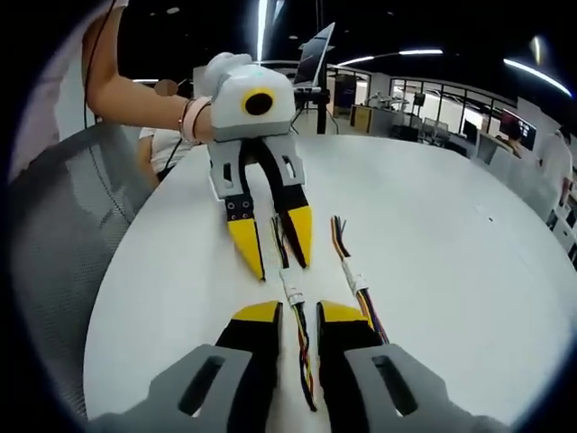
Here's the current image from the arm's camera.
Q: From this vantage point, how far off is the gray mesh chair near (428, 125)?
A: approximately 125.0 inches
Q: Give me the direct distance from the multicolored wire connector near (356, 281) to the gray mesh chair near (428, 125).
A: approximately 190.2 inches
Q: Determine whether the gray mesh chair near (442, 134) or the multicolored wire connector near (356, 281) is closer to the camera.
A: the multicolored wire connector
